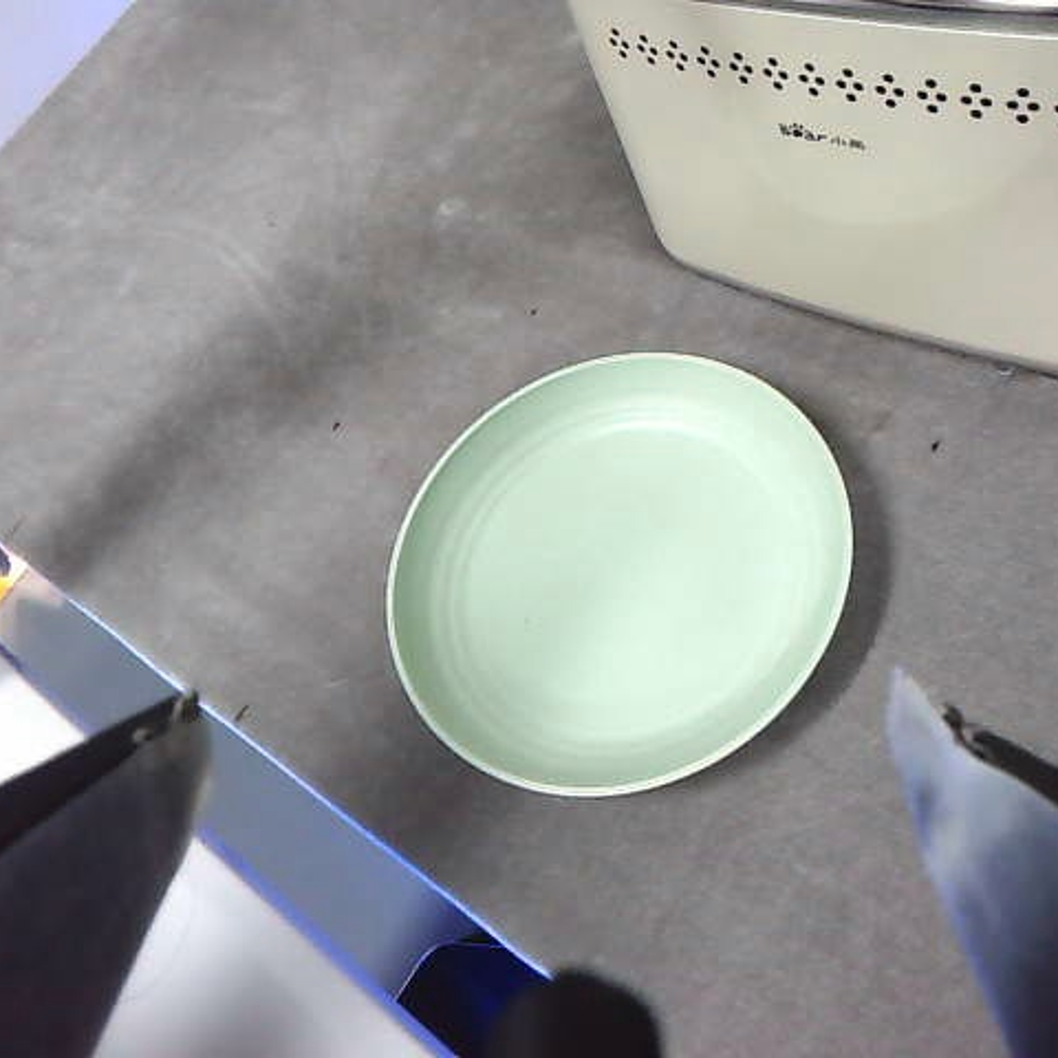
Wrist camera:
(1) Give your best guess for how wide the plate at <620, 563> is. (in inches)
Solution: ~7.7 inches
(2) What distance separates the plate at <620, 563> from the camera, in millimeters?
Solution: ~424 millimeters
